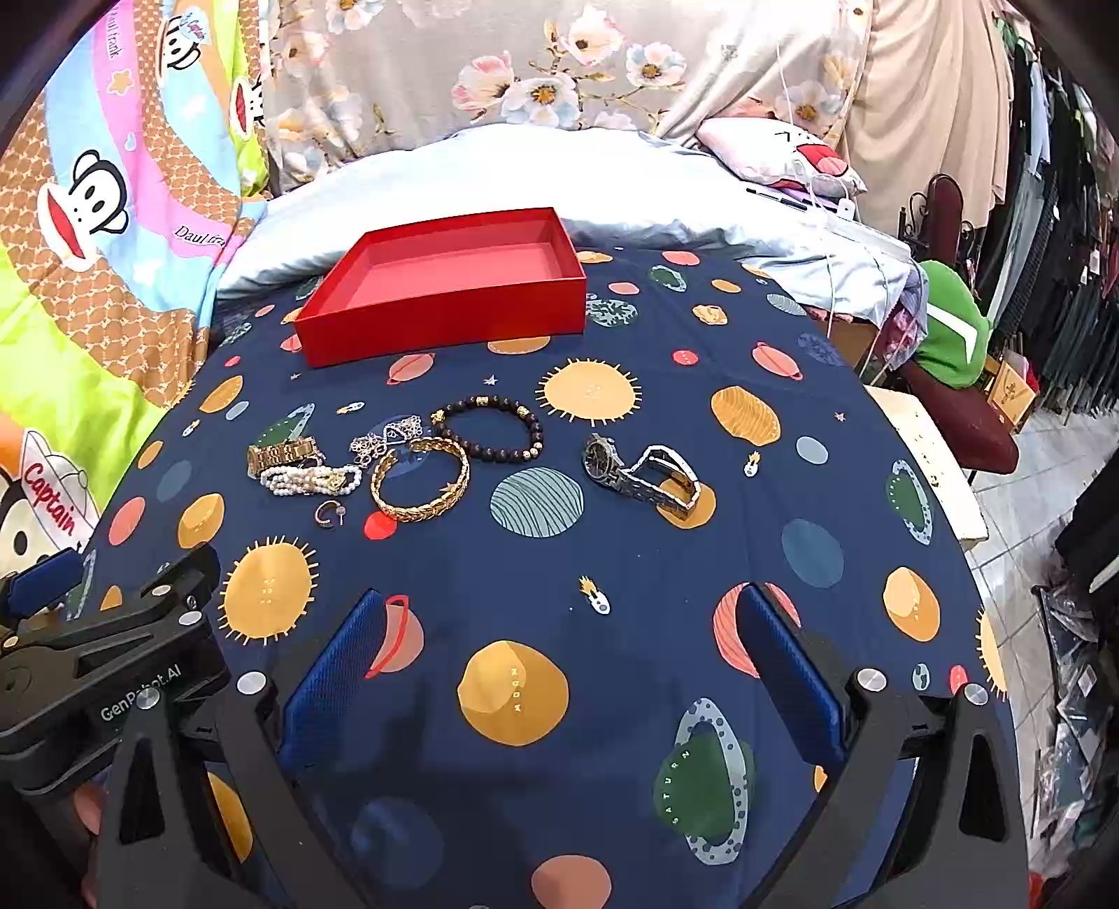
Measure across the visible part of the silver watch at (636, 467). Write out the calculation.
Real size ≈ 6.9 cm
Edge pixels: (584, 447), (699, 492)
Apparent size = √((699 − 584)² + (492 − 447)²) = 123 px
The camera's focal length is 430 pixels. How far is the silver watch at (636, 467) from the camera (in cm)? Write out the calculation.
Distance = focal length × real size ÷ apparent size = 430 × 6.9 ÷ 123 = 24.1 cm
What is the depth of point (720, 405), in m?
0.284
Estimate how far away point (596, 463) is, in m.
0.241
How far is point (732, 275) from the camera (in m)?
0.450
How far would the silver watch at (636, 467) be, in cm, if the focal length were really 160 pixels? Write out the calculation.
Distance = focal length × real size ÷ apparent size = 160 × 6.9 ÷ 123 = 9.0 cm
